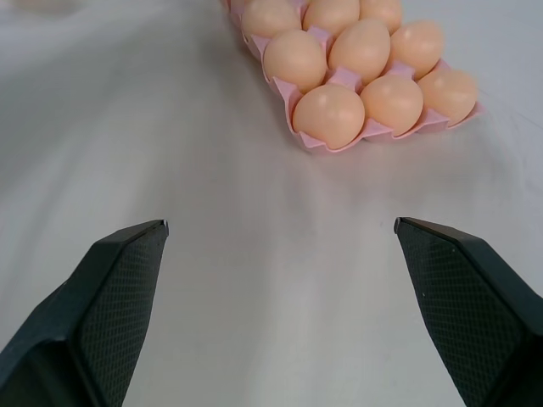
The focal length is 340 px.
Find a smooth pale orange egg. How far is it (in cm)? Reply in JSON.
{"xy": [393, 101], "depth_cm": 20.0}
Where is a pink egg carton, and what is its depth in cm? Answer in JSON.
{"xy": [433, 122], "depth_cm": 21.4}
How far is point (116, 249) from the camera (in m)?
0.072
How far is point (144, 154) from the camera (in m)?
0.221
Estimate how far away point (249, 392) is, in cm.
14.9
